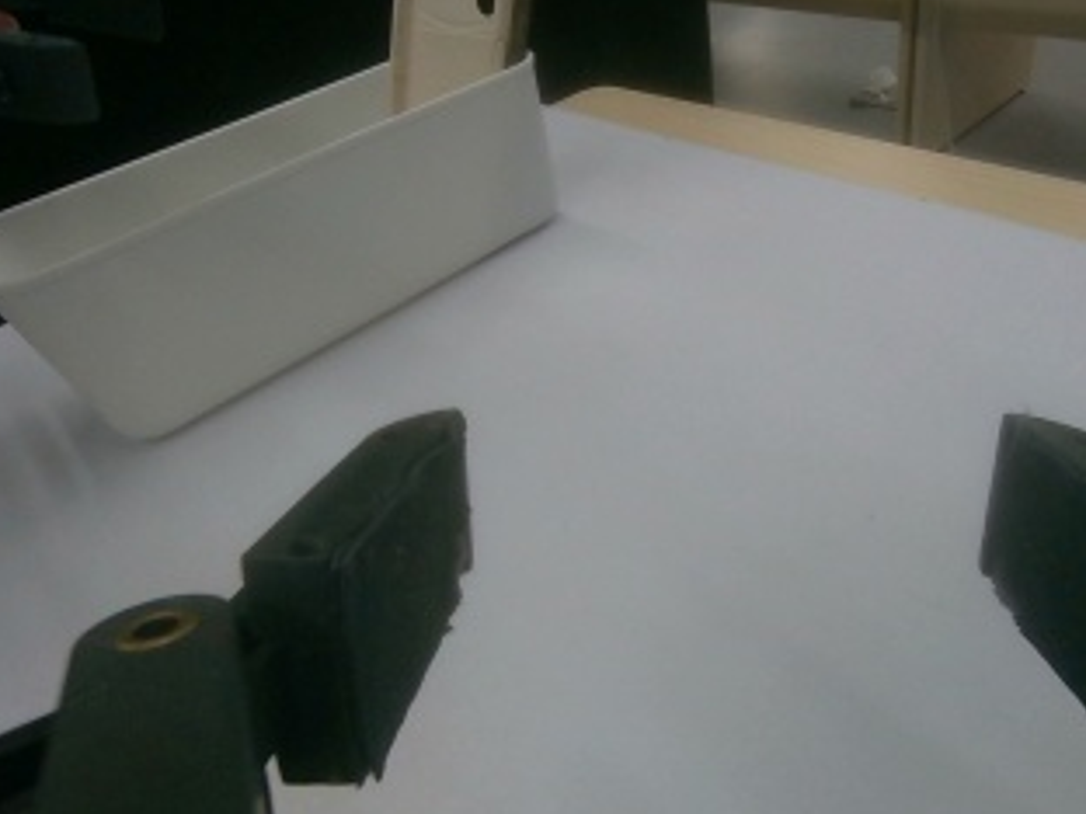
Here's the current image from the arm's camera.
Question: How long is the white oblong bin (centimeters)?
Answer: roughly 25.5 cm

Question: How far into the scene is the white oblong bin, counting from the camera (centimeters)?
Answer: roughly 33.0 cm

